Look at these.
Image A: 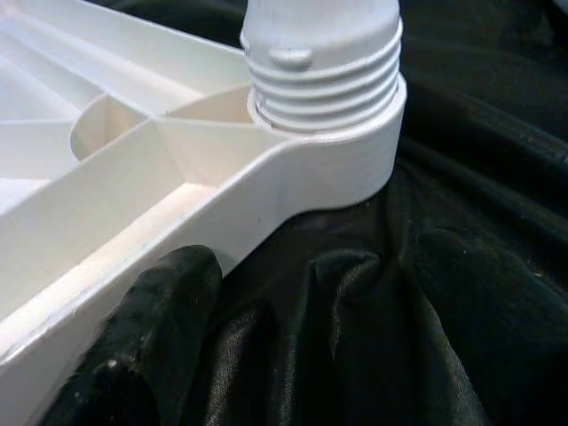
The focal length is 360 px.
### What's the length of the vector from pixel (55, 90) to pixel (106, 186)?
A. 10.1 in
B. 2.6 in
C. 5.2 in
C

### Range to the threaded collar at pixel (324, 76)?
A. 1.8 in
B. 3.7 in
B

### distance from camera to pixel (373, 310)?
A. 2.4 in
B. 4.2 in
B

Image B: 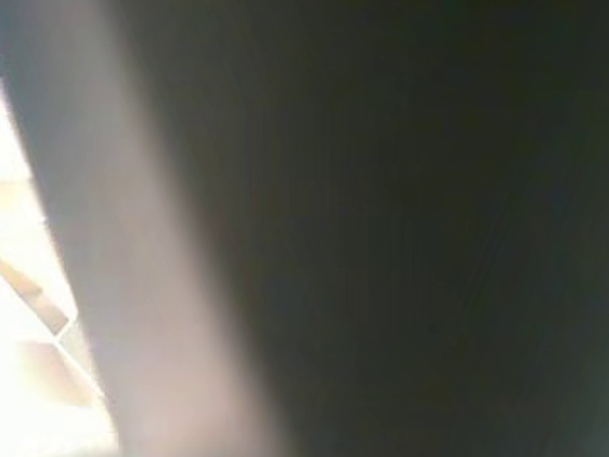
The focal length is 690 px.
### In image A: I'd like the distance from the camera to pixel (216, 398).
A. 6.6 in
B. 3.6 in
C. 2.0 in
B

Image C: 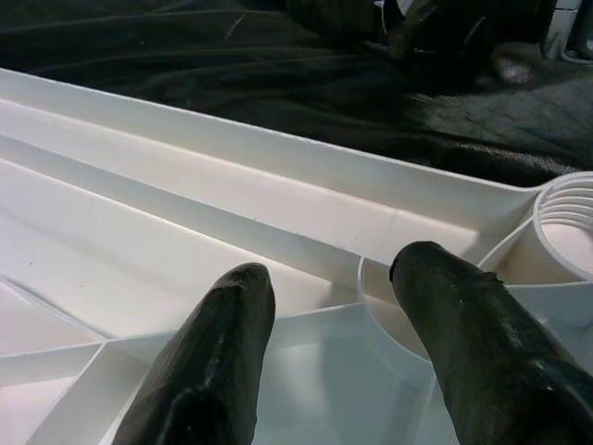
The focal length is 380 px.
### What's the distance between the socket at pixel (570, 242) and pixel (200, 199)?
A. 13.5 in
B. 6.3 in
B

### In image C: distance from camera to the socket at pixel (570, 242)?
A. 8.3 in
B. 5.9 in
B

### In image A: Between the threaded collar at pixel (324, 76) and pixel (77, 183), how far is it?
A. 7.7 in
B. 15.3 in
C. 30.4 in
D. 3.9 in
D

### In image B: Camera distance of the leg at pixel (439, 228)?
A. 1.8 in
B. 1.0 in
A

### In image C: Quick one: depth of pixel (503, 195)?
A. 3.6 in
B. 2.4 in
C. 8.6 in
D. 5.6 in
D

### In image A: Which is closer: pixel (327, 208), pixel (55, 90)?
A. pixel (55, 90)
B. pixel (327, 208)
B

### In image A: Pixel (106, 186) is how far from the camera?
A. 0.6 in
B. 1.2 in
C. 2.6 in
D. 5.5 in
D

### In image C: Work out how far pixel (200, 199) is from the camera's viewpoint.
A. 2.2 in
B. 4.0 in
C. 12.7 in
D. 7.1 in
D

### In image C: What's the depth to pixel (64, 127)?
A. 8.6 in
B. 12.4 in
A

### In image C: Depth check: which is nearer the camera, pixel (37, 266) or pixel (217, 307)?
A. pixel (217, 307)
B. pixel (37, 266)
A

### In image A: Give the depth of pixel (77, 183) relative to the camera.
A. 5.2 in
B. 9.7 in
A

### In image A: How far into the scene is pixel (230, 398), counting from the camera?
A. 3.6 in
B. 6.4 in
A

